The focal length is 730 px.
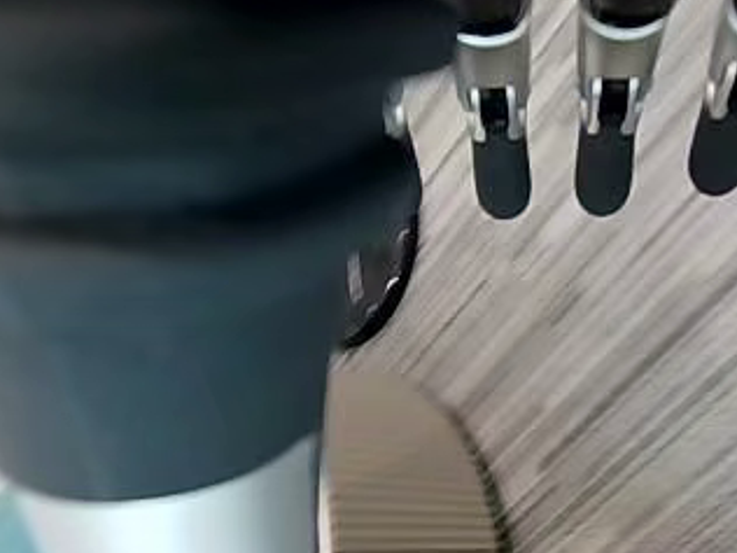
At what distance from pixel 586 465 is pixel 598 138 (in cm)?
61.9

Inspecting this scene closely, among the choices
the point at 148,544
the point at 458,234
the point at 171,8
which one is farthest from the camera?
the point at 458,234

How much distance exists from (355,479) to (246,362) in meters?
0.683

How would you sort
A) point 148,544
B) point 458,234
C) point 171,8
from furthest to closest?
1. point 458,234
2. point 148,544
3. point 171,8

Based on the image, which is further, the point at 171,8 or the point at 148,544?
the point at 148,544

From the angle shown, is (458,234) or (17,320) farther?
(458,234)

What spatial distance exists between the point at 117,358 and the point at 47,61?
0.077ft

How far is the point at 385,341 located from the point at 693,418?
467 millimetres

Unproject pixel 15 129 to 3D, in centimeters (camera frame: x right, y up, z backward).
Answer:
(-2.3, 1.0, -5.4)

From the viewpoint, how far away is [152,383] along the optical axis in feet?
0.216

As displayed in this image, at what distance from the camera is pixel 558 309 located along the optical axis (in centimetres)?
79.7

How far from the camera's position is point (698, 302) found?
2.198 ft

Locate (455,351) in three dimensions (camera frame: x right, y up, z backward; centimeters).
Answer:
(11.1, -9.3, -90.6)

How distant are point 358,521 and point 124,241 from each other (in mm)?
674

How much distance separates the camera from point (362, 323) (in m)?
1.069

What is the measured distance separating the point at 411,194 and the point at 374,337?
3.177 feet

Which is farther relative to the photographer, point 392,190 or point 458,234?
point 458,234

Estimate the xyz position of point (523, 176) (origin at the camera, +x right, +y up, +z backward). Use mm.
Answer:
(36, 23, -170)

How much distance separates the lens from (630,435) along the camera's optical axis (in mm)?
688

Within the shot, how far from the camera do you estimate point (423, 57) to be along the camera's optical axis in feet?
0.225

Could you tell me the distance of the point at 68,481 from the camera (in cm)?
7.1

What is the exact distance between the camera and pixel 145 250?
58mm

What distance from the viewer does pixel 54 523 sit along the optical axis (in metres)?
0.074
